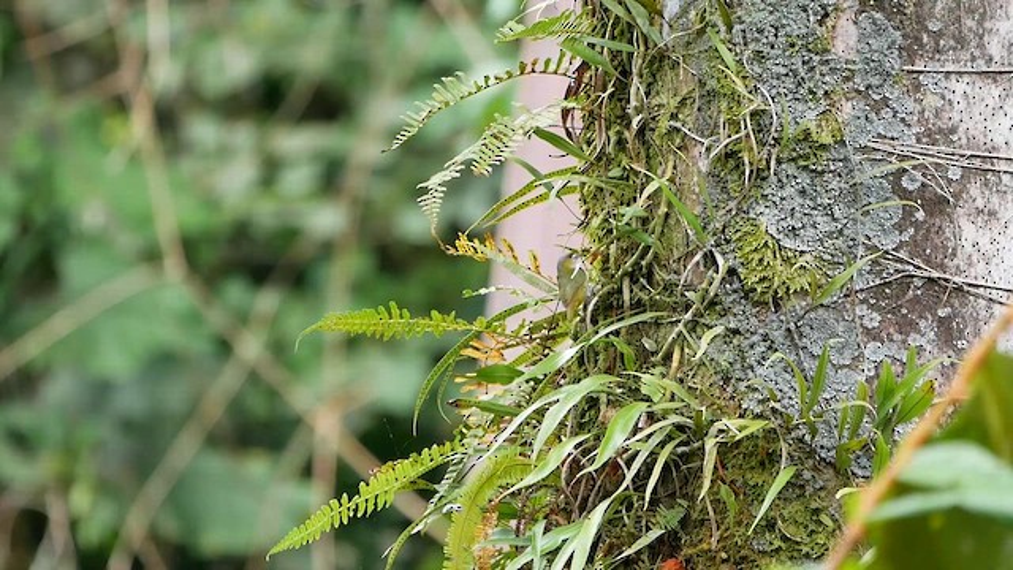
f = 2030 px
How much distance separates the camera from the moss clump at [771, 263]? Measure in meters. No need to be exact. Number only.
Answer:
2.75
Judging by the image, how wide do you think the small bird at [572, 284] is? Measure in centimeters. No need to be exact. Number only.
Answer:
4
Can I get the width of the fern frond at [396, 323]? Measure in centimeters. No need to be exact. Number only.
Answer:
5
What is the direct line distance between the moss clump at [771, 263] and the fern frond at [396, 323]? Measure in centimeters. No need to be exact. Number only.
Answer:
57
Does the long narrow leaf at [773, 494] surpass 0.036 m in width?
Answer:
no
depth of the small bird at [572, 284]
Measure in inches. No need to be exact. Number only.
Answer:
117
